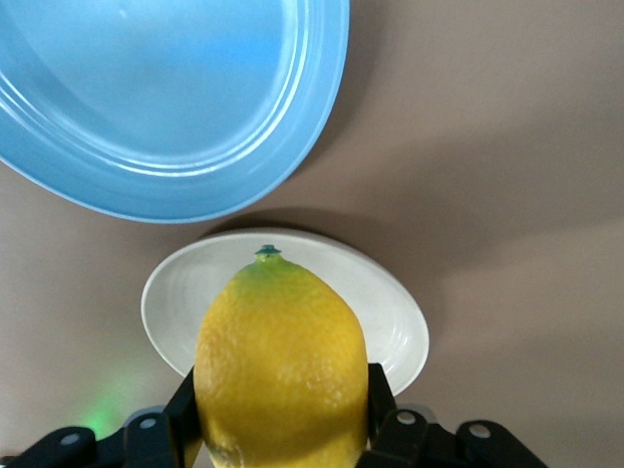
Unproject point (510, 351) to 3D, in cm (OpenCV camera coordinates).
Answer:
(14.4, 8.5, 27.9)

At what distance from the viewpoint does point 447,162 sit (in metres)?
0.195

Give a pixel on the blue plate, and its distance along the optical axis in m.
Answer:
(170,94), 0.178 m

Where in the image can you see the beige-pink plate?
[400, 325]

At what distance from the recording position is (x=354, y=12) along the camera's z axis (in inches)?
6.27

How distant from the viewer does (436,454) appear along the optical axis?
0.338 feet

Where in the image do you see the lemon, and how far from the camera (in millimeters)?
(282, 371), 106 millimeters

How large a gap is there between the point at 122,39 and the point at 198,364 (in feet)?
0.459

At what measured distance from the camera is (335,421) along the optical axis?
10.9cm

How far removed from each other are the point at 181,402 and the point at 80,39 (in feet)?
0.515

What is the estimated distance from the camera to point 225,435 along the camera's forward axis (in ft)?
0.355

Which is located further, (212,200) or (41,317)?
(41,317)

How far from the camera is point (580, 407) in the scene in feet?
1.027

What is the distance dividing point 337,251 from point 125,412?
361mm

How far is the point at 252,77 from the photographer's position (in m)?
0.168

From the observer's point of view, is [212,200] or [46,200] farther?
[46,200]

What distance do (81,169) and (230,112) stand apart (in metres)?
0.087

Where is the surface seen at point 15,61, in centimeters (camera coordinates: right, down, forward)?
(-13.5, -7.8, 17.6)

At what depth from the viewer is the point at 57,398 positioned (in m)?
0.423

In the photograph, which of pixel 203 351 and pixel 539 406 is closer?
pixel 203 351
